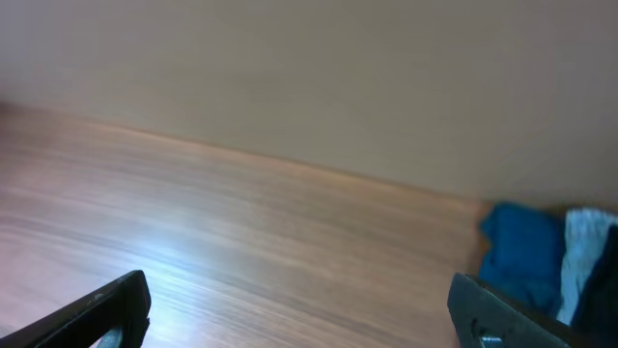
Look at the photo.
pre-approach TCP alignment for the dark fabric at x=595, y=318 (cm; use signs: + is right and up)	29.7, -19.8
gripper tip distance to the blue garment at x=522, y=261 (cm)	40.3
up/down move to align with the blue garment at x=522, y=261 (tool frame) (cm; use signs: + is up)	-18.9
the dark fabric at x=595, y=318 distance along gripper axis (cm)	16.0
